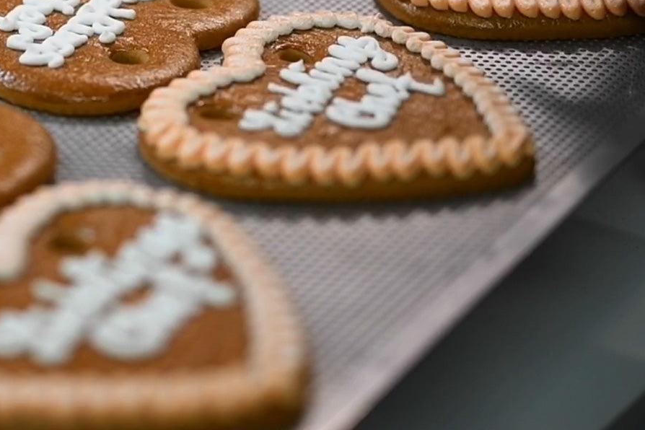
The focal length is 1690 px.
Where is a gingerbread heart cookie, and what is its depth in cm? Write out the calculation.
Location: (335, 116)
Edge pixels: (142, 113), (526, 128)
Apparent size = √((526 − 142)² + (128 − 113)²) = 384 px
Real size ≈ 12.8 cm
Depth = focal length × real size / apparent size = 1690 × 12.8 / 384 = 56.3 cm
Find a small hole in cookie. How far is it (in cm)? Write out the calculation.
Location: (73, 240)
Edge pixels: (49, 244), (95, 237)
Apparent size = √((95 − 49)² + (244 − 237)²) = 47 px
Real size ≈ 1.4 cm
Depth = focal length × real size / apparent size = 1690 × 1.4 / 47 = 50.3 cm
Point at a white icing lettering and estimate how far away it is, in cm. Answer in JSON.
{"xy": [105, 297], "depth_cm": 47.8}
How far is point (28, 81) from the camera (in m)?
0.588
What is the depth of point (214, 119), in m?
0.567
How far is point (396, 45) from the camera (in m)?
0.617
